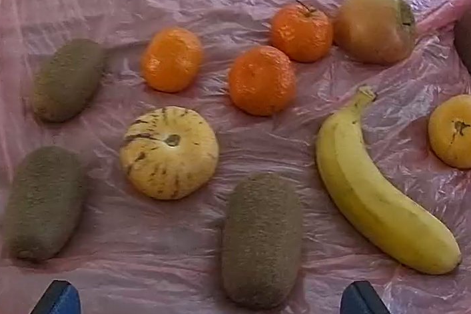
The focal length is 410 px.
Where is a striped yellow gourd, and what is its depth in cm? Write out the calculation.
Position in the image: (168, 151)
Endpoints: (124, 171), (215, 135)
Apparent size = √((215 − 124)² + (171 − 135)²) = 98 px
True size ≈ 5.4 cm
Depth = focal length × true size ÷ apparent size = 410 × 5.4 ÷ 98 = 22.6 cm
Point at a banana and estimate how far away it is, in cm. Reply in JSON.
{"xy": [382, 188], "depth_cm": 21.3}
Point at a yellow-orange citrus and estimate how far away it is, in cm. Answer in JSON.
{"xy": [463, 131], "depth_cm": 23.4}
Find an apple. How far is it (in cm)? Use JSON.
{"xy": [376, 25], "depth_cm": 28.0}
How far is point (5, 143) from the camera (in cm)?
24.2
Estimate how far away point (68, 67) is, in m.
0.264
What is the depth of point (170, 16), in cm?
30.6
